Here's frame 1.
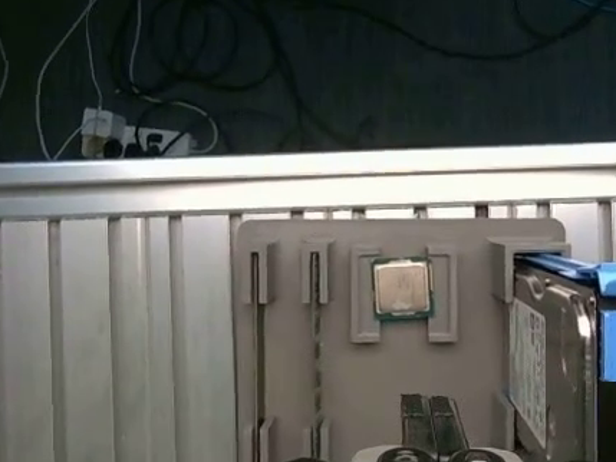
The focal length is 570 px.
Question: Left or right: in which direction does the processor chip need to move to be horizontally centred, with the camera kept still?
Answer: Left.

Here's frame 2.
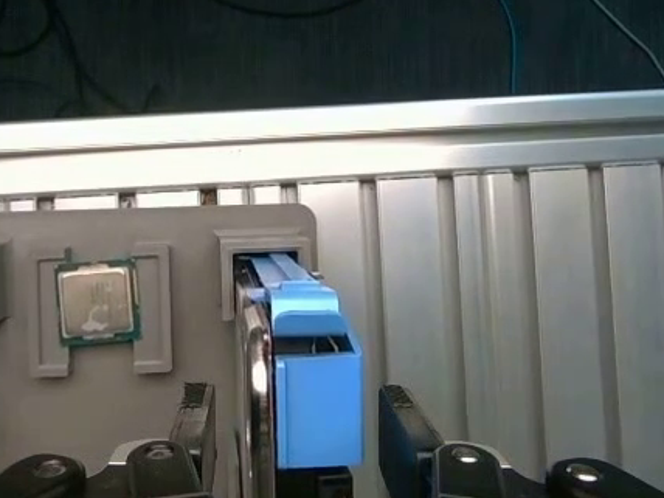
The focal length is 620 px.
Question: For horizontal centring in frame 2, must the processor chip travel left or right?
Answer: Right.

